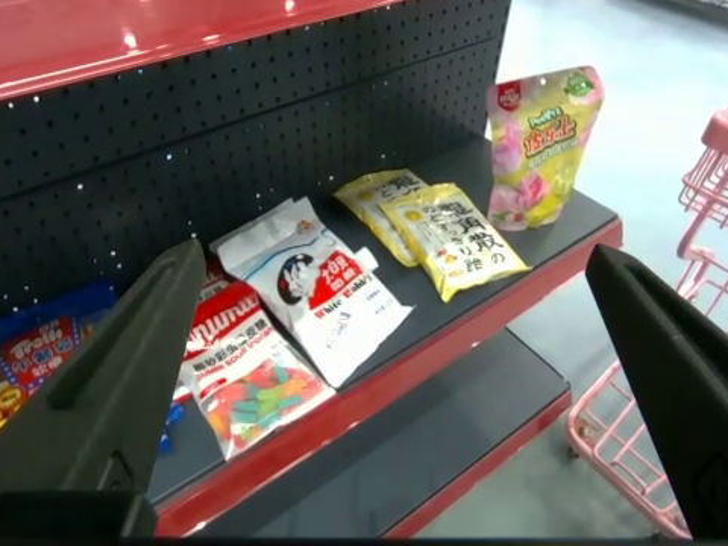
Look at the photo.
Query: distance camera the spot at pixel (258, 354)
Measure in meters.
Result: 0.510
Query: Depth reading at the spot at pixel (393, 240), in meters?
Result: 0.659
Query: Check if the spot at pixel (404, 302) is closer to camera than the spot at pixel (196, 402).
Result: Nope
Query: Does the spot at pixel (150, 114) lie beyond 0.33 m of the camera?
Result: Yep
